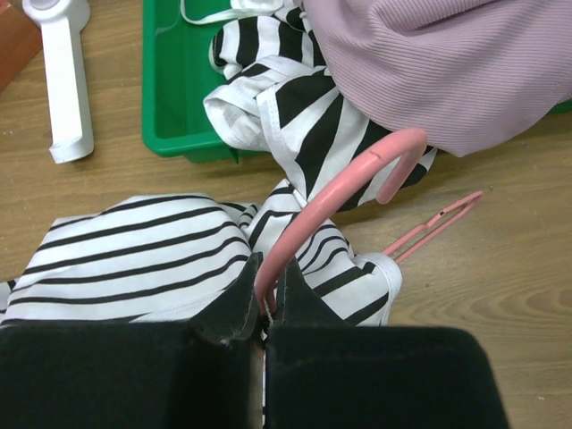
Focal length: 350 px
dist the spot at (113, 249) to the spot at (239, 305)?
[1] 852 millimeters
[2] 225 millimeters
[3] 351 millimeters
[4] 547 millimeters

[2] 225 millimeters

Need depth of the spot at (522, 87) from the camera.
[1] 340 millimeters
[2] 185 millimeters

[2] 185 millimeters

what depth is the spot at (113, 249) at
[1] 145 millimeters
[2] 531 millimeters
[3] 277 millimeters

[3] 277 millimeters

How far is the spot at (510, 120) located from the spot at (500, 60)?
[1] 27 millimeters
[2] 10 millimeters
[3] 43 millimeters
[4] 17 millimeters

[3] 43 millimeters

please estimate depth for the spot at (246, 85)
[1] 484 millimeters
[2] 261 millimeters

[2] 261 millimeters

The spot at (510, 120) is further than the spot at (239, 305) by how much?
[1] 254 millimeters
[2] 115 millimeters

[2] 115 millimeters

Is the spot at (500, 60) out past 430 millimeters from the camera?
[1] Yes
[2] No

[2] No

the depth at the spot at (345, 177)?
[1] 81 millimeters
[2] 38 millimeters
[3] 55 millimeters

[1] 81 millimeters

